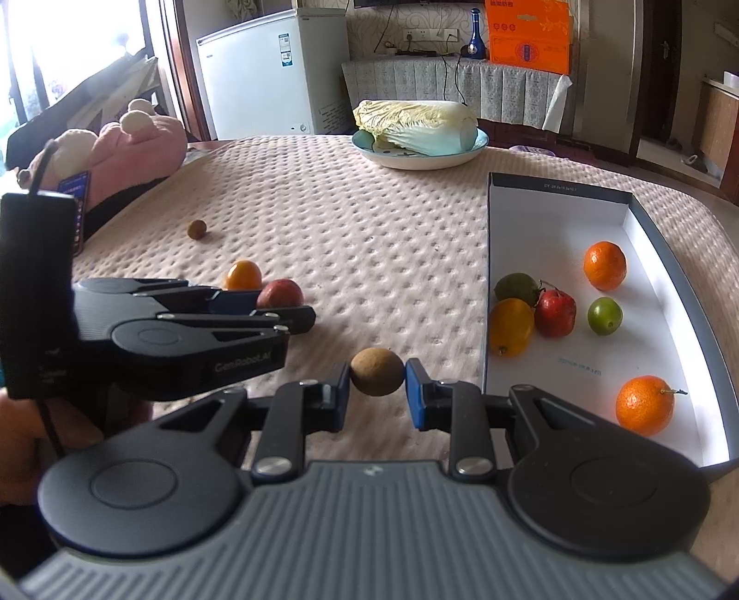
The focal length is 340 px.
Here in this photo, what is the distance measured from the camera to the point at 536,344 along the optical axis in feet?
0.701

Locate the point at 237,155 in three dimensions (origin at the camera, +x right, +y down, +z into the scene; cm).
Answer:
(-26.6, -24.6, 59.0)

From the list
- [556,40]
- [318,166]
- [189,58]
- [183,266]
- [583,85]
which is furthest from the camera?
[189,58]

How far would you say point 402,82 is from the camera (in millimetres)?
1628

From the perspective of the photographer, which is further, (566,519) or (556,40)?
(556,40)

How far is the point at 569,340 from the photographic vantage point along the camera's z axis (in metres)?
0.213

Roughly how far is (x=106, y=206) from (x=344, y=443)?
56.7 centimetres

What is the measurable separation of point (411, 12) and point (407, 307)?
2.223 metres

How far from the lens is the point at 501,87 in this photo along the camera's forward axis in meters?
1.416

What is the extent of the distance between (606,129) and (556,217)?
6.368 feet

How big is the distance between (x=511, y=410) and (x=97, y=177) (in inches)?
26.16

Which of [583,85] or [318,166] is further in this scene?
[583,85]

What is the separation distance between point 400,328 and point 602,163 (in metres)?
2.080

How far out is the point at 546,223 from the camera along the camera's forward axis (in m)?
0.322

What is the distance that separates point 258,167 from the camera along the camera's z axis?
524 millimetres

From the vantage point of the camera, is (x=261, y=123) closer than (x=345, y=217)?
No

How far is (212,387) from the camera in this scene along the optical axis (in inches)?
5.11

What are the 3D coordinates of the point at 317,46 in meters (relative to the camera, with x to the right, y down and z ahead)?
(-0.329, -1.335, 1.575)

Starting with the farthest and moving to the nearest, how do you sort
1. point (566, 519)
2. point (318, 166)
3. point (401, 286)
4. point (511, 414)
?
point (318, 166) → point (401, 286) → point (511, 414) → point (566, 519)

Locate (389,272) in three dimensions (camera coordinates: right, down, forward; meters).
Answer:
(0.011, -0.009, 0.291)

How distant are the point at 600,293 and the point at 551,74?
1.556 metres

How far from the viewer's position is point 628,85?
132.3cm

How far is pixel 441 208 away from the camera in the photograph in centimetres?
36.7
